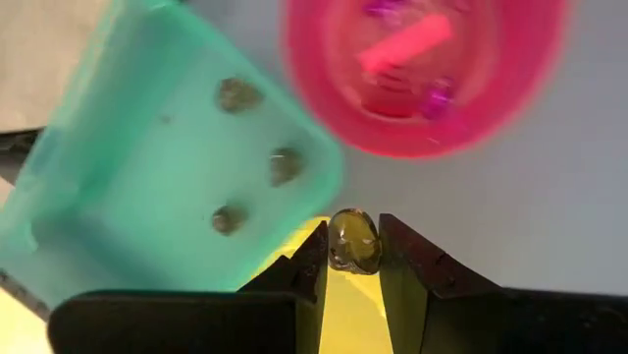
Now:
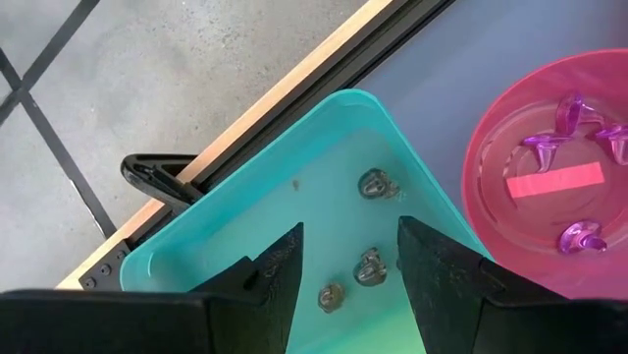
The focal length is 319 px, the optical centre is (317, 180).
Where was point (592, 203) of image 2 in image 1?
[442, 55]
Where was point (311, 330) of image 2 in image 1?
[228, 257]
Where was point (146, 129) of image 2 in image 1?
hidden
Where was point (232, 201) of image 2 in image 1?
[95, 151]
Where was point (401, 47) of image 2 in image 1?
out of view
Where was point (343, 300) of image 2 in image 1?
[247, 219]
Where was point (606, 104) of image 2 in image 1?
out of view
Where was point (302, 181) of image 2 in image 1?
[172, 114]
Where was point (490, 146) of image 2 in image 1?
[332, 21]
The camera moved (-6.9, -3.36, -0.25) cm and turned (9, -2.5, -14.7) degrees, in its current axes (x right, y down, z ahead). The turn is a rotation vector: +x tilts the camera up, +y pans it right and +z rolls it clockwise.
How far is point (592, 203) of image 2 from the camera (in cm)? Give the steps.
In image 1: (442, 55)
Lens distortion: small
With the camera's turn undone = (442, 55) rotated by (-9, 2.5, 14.7) degrees = (474, 144)
Disparity in x = 474 - 592 = -118 px
Pixels from centre = 474 - 317 = 157 px
Depth = (focal length × move right - pixels from centre × move ahead) / disparity = (319 × (-6.9) - 157 × (-0.25)) / (-118) = (-2201.1 - (-39.25)) / (-118) = -2161.85 / (-118) = 18.3 cm
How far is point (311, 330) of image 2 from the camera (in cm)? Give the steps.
In image 1: (228, 257)
Lens distortion: small
With the camera's turn undone = (228, 257) rotated by (-9, 2.5, 14.7) degrees = (215, 286)
Disparity in x = 215 - 311 = -96 px
Pixels from centre = 215 - 317 = -102 px
Depth = (focal length × move right - pixels from centre × move ahead) / disparity = (319 × (-6.9) - (-102) × (-0.25)) / (-96) = (-2201.1 - 25.5) / (-96) = -2226.6 / (-96) = 23.2 cm
